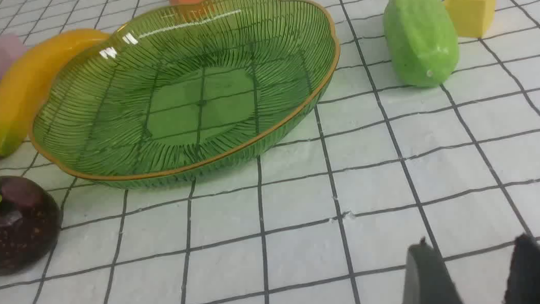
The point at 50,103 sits 15.9 inches from the camera.
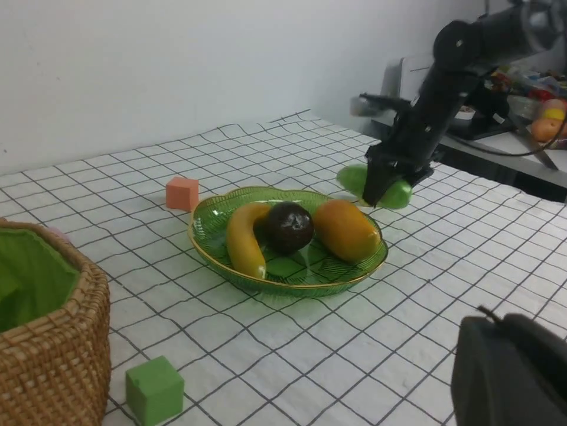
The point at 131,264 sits 25.6 inches from the camera.
